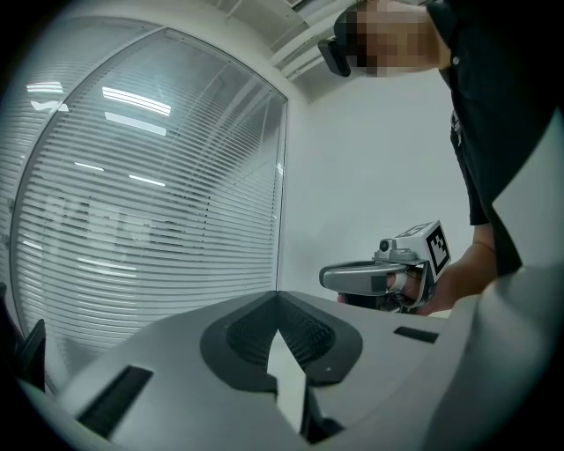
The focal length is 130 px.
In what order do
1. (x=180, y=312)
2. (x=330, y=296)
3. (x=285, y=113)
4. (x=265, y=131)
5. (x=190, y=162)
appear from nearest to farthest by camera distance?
(x=180, y=312), (x=190, y=162), (x=330, y=296), (x=265, y=131), (x=285, y=113)

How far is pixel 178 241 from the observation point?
379mm

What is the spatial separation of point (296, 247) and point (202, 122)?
0.746 m

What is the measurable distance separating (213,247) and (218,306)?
0.455 metres

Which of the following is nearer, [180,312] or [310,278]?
[180,312]

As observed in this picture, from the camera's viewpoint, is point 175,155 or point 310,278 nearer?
point 175,155

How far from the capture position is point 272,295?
10.2 cm

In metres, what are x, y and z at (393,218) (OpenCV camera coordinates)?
(0.570, -0.036, 0.559)

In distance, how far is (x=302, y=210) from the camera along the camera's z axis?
29.92 inches

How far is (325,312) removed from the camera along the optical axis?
6.6 cm

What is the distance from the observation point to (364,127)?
692mm

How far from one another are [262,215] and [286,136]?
58.9 cm

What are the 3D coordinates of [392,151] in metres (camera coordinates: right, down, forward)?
(0.640, -0.434, 0.572)

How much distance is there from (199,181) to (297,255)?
0.565m

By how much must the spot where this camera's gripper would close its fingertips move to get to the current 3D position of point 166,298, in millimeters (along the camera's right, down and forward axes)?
(-384, 182, 210)

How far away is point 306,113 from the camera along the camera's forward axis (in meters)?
1.024

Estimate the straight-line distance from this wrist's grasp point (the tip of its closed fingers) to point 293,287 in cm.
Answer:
61.4

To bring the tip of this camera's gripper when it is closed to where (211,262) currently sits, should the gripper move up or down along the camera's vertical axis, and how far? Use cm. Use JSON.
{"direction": "down", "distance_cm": 8.3}

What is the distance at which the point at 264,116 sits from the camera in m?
0.714

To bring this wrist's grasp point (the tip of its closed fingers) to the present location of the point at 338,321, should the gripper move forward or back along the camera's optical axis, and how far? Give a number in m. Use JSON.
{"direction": "back", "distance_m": 0.053}

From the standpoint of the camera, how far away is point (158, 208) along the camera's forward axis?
336 mm

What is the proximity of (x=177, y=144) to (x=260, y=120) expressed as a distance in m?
0.535

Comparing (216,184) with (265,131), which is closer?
(216,184)

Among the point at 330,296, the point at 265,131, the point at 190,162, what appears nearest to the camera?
the point at 190,162

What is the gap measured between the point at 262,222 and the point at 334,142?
0.782 metres

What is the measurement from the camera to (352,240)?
0.651 meters

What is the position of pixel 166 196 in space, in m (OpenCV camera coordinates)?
(-0.381, -0.097, 0.357)
